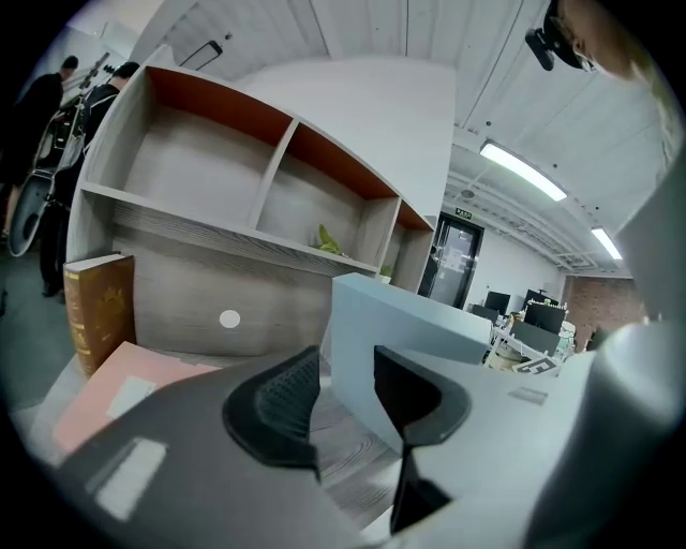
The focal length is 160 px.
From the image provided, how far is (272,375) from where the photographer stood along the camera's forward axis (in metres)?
0.056

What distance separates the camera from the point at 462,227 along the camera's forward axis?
3151mm

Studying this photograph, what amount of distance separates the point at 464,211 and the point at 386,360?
3489mm

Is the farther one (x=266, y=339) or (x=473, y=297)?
(x=473, y=297)

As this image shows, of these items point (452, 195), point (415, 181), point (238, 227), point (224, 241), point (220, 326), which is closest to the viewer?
point (238, 227)

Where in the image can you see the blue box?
(402, 323)

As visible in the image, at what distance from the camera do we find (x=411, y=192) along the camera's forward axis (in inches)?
22.61

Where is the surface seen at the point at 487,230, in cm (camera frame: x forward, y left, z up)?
(292.3, -323.7, 94.4)

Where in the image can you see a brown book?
[98, 312]

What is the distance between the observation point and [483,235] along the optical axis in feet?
9.692

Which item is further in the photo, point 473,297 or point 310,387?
point 473,297

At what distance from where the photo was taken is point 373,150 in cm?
45.0

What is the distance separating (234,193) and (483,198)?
3449 mm

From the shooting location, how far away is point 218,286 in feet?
1.023

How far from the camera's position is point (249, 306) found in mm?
365

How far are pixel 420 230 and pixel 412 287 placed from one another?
23.3 cm

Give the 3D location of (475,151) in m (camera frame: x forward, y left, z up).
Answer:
(1.265, -1.465, 1.347)

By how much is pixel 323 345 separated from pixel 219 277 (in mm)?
391

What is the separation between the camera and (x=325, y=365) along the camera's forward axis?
47.8cm
